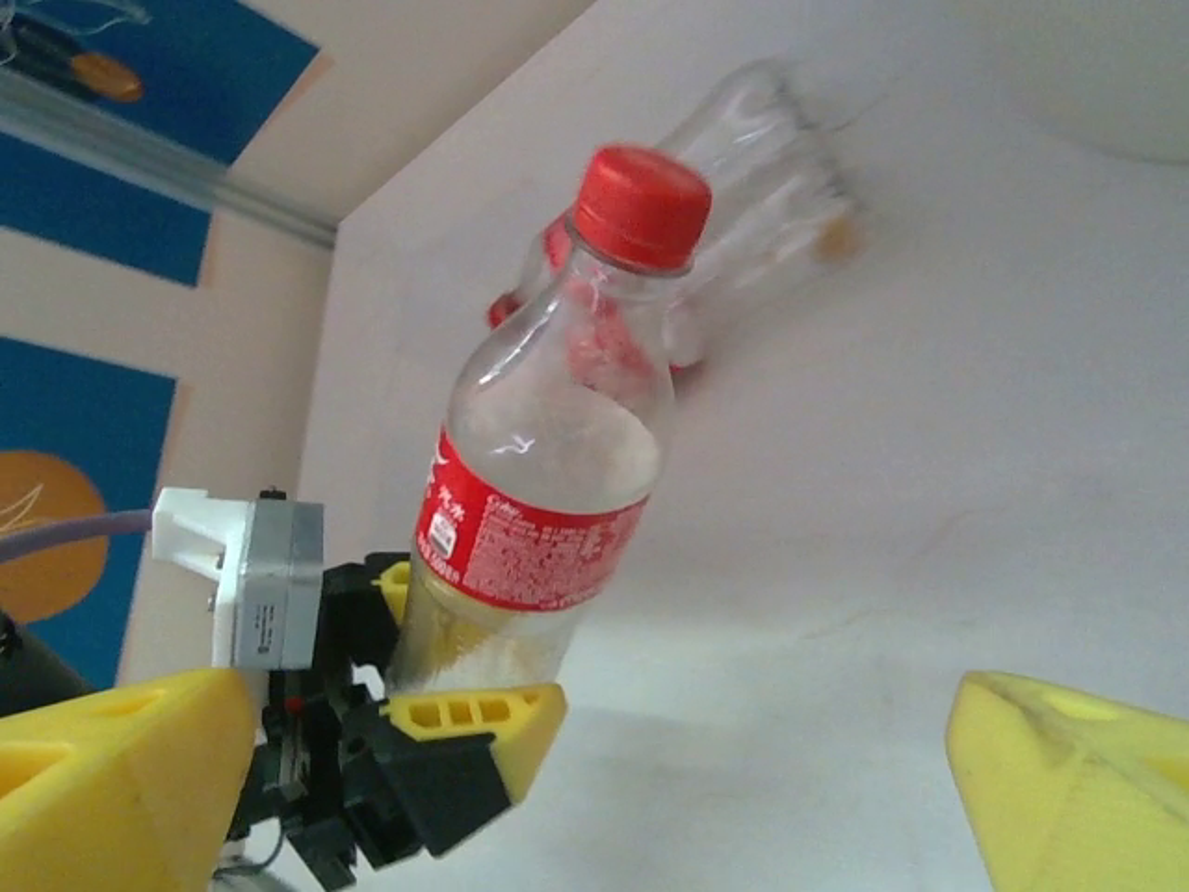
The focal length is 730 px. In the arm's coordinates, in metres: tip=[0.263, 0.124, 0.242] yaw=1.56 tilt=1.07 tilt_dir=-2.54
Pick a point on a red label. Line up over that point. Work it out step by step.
Red label: at (513, 556)
Spot straight below the gripper: (1088, 704)
Error right in the picture ≈ -0.090 m
Error up in the picture ≈ 0.038 m
Picture right, in the arm's axes = (cos(yaw), sin(yaw)) = (cos(1.56), sin(1.56)) = (0.011, 1.000)
Picture up, in the arm's axes = (-sin(yaw), cos(yaw)) = (-1.000, 0.011)
Move = error right × picture right + error up × picture up = -0.090 × (0.011, 1.000) + 0.038 × (-1.000, 0.011) = (-0.039, -0.090) m
Target = tip + move = (0.263, 0.124) + (-0.039, -0.090) = (0.224, 0.034) m
Distance to move = √((-0.039)² + (-0.090)²) = 0.098 m
Lined up to begin with (within 0.02 m)? 0.098 ≥ 0.02, so no
